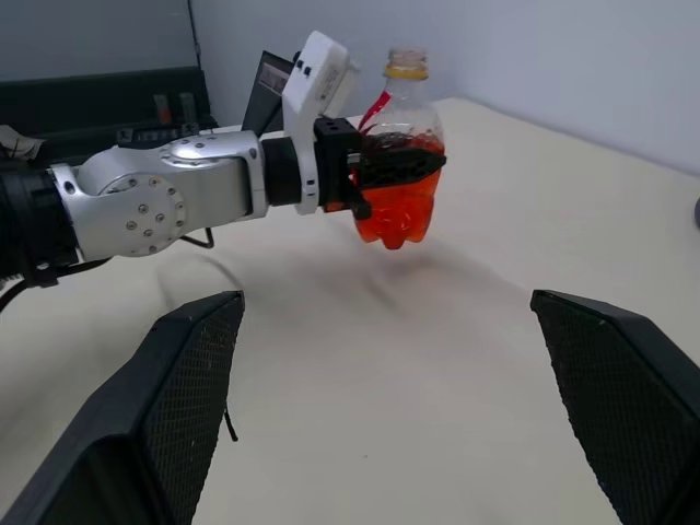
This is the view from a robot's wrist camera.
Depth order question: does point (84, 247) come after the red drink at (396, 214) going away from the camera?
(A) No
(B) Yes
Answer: (A)
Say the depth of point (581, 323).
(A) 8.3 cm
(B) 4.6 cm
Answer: (A)
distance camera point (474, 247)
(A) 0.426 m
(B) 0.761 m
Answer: (A)
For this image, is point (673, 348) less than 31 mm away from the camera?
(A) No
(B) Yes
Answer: (A)
